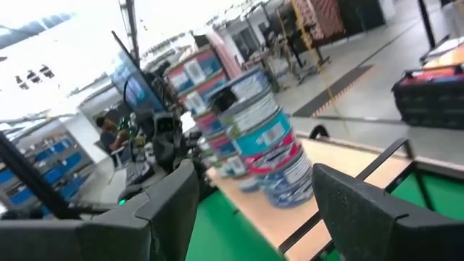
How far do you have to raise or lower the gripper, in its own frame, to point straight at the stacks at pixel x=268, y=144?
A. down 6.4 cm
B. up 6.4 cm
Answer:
A
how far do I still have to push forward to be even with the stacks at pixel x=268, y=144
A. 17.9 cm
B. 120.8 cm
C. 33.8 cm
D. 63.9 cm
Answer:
A
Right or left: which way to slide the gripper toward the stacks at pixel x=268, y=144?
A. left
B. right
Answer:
B
